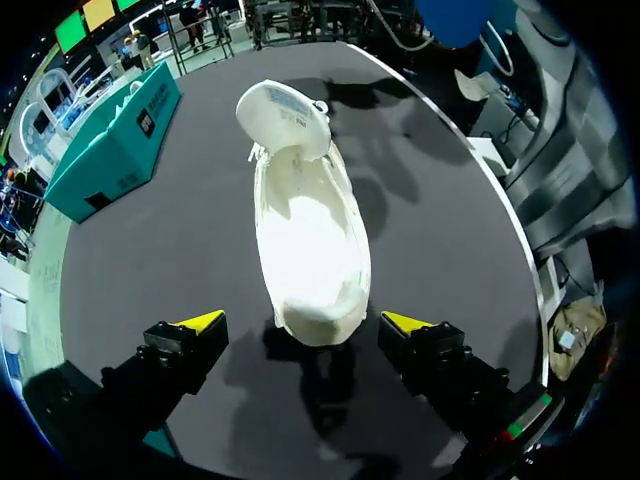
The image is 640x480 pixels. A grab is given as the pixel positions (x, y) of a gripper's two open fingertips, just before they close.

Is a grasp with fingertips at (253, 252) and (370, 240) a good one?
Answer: Yes

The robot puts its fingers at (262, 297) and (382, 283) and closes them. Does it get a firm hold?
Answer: No

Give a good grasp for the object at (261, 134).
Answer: [[252, 251], [365, 226]]

